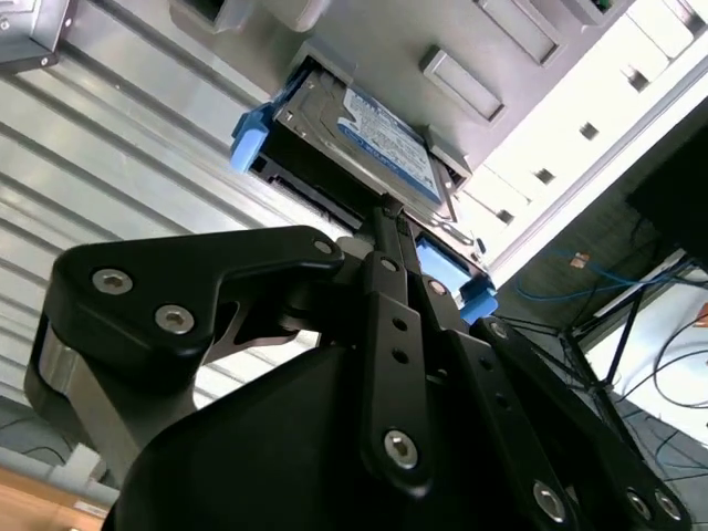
From the camera's point of view, which is nearer: the spot at pixel <625, 361> or the spot at pixel <433, 184>?
=> The spot at pixel <433, 184>
From the camera's point of view, which is nearer: the spot at pixel <676, 114> or the spot at pixel <444, 233>?
=> The spot at pixel <444, 233>
From the camera's point of view, which is nearer: the spot at pixel <379, 440> or the spot at pixel <143, 229>?
=> The spot at pixel <379, 440>
